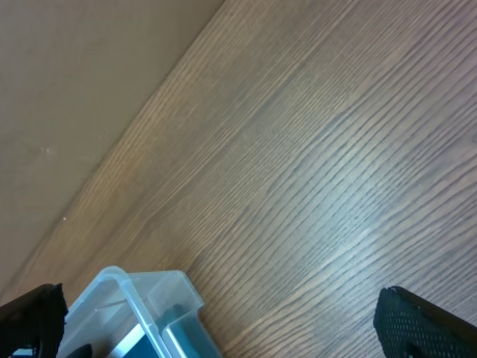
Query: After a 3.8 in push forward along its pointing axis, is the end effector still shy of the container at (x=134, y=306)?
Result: Yes
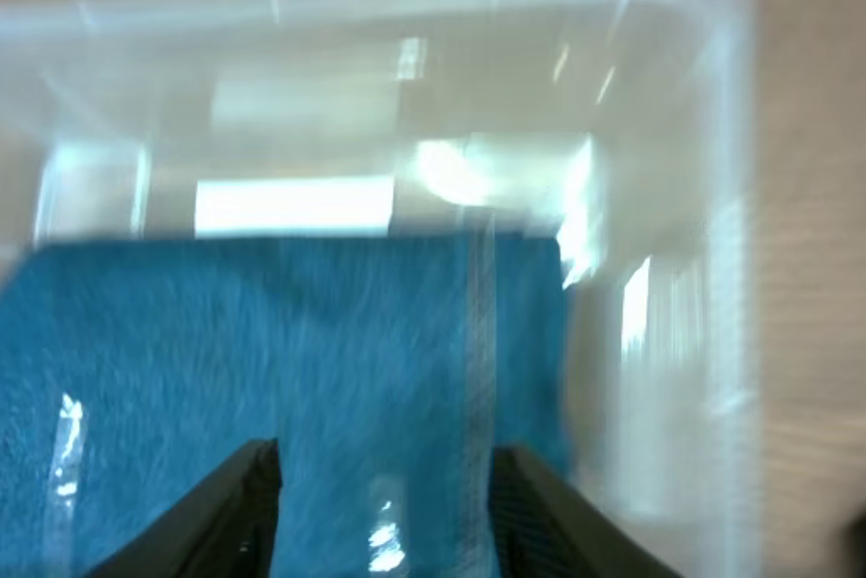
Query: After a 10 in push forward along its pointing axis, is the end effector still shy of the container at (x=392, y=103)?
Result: No
